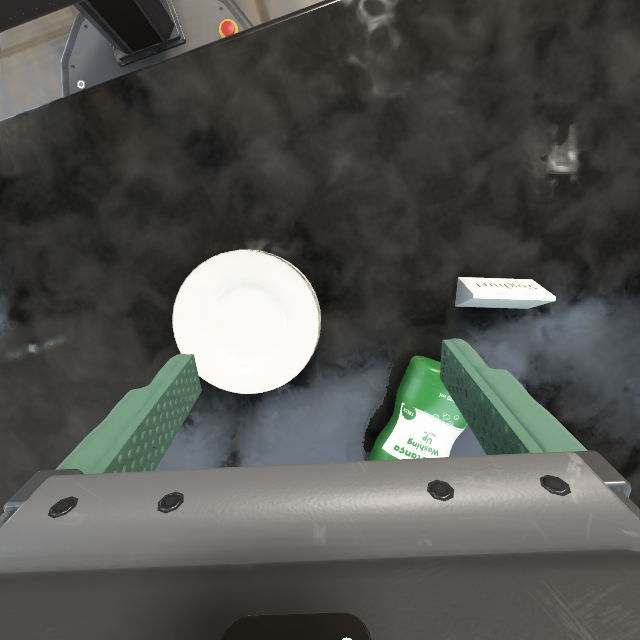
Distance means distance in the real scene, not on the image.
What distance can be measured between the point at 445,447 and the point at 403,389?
73mm

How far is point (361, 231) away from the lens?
36.5cm

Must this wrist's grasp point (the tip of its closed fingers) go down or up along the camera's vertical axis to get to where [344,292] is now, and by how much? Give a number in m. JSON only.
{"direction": "up", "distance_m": 0.050}

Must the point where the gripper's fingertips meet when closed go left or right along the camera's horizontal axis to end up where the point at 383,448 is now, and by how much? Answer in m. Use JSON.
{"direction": "right", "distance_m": 0.067}

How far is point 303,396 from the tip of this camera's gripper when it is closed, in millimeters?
244

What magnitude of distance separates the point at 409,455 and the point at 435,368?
0.094 metres

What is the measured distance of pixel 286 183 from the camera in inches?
14.02

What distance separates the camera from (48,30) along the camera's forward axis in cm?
110.0

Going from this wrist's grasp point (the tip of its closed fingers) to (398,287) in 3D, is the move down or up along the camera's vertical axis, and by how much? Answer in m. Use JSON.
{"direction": "up", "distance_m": 0.056}

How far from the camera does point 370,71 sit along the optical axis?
0.338m

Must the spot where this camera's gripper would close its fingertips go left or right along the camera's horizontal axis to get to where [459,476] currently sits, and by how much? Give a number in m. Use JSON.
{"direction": "right", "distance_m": 0.028}

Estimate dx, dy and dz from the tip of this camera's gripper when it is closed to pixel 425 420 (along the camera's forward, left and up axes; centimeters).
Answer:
(19.0, -10.6, -7.9)

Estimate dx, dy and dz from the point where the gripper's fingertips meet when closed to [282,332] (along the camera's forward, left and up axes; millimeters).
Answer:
(185, 36, 9)

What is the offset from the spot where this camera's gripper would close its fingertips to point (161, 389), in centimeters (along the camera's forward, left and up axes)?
(-3.0, 5.8, -0.5)

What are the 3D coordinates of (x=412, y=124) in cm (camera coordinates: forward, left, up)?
(34.7, -9.1, 19.2)

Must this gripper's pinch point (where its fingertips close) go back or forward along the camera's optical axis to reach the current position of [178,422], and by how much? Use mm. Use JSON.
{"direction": "back", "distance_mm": 24}

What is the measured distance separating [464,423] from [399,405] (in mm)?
66

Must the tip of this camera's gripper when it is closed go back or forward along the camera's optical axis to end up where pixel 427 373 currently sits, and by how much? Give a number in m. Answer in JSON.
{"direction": "forward", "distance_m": 0.185}

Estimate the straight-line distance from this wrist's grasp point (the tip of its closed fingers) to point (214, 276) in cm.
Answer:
20.5

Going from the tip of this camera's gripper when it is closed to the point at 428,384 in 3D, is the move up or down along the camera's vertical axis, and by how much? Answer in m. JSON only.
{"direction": "down", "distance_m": 0.042}
